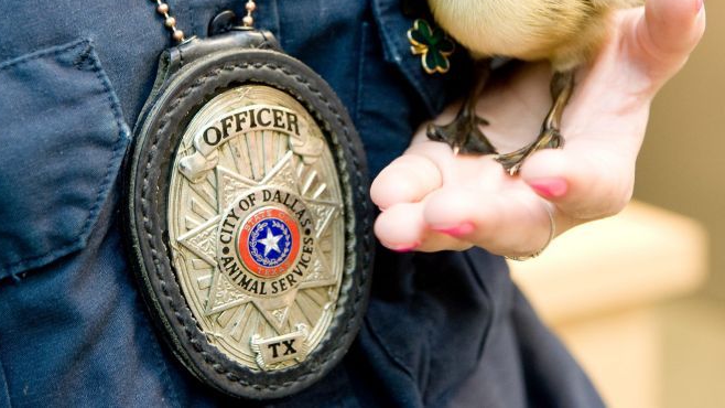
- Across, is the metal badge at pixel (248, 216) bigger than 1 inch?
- yes
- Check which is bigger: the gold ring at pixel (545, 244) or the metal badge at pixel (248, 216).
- the metal badge
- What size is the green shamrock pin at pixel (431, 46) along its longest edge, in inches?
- approximately 0.7 inches
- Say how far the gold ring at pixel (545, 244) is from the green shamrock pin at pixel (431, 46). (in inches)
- approximately 3.2 inches
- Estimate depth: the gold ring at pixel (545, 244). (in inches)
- approximately 16.9 inches
